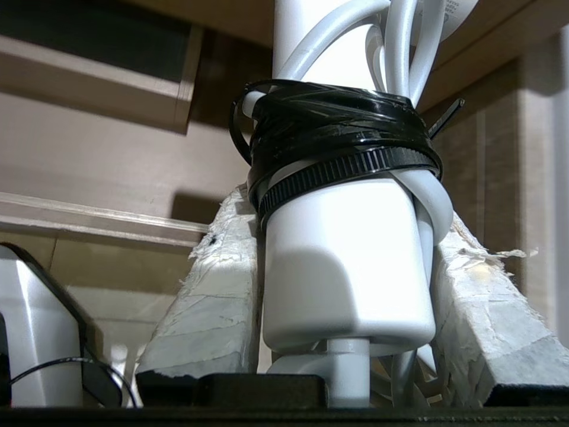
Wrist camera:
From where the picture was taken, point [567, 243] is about forty-three centimetres away.
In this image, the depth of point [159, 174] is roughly fifty-nine centimetres.
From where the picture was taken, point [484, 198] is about forty-nine centimetres away.
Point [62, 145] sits fifty-five centimetres from the camera.
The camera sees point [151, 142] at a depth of sixty centimetres.
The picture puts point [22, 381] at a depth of fifty-three centimetres.
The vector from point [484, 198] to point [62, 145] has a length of fifty-nine centimetres.
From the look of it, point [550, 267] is forty-two centimetres from the camera.
